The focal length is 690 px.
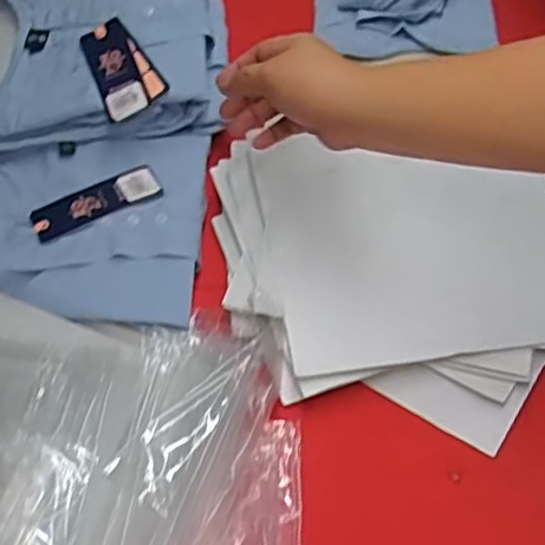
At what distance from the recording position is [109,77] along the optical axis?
67.0 cm

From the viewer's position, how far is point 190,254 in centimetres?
60.1

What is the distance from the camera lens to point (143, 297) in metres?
0.582

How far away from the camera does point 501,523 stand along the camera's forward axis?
1.640ft

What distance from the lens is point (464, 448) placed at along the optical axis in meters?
0.529

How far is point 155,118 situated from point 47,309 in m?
0.216

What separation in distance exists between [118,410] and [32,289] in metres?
0.145

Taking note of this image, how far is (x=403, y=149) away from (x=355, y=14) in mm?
377

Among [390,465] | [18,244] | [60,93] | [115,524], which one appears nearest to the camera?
[115,524]

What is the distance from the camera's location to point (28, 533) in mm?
449

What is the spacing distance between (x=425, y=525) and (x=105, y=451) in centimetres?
24.1

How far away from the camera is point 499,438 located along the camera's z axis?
20.81 inches

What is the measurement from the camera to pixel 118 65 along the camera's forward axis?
0.673 metres

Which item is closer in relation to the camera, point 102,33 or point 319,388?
point 319,388

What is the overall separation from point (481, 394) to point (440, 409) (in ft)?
0.113

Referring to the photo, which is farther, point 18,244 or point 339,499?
point 18,244

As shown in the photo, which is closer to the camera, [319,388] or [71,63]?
[319,388]

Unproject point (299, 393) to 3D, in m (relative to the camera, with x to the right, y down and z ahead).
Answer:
(0.021, 0.096, 0.538)

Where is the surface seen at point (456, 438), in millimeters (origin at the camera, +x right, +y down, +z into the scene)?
(144, 130, 533)

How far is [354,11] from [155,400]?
0.527m

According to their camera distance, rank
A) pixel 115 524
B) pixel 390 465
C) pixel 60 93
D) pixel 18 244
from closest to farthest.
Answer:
pixel 115 524, pixel 390 465, pixel 18 244, pixel 60 93

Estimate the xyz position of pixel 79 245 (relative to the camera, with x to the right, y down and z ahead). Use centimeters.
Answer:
(-17.0, -2.3, 60.5)

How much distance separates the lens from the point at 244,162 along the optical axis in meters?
0.647
